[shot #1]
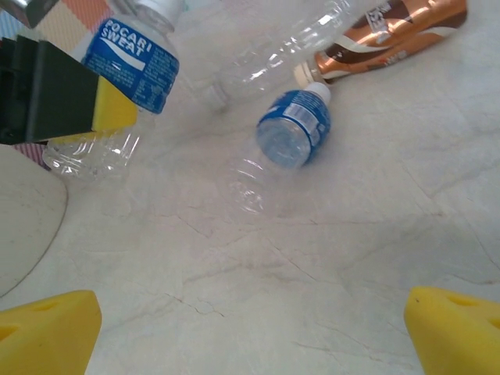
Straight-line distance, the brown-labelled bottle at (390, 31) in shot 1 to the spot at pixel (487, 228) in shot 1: 0.19 m.
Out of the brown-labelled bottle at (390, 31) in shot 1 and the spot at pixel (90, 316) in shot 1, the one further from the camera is the brown-labelled bottle at (390, 31) in shot 1.
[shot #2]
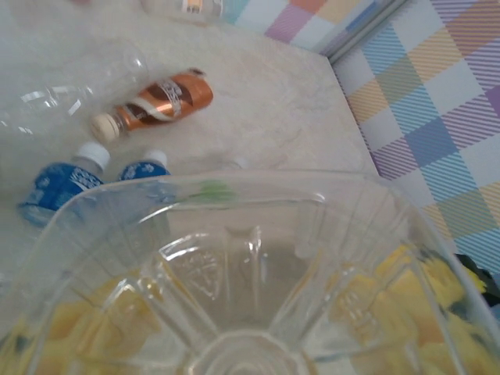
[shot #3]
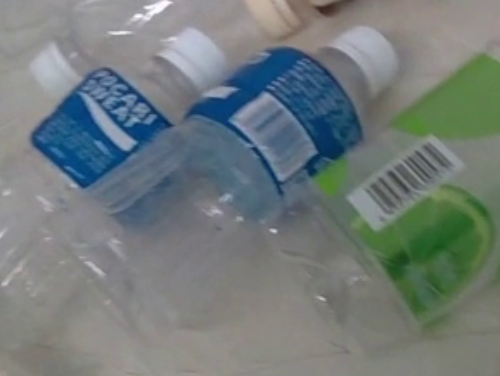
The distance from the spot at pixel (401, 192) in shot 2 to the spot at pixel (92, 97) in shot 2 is 0.70 m.
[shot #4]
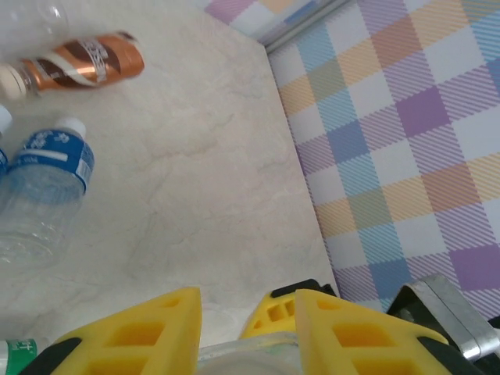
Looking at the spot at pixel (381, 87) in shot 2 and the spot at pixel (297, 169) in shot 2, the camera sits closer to the spot at pixel (297, 169) in shot 2.
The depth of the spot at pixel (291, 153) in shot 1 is 0.27 m.
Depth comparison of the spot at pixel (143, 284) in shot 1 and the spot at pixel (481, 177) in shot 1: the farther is the spot at pixel (143, 284) in shot 1.
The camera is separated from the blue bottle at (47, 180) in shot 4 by 0.26 m.
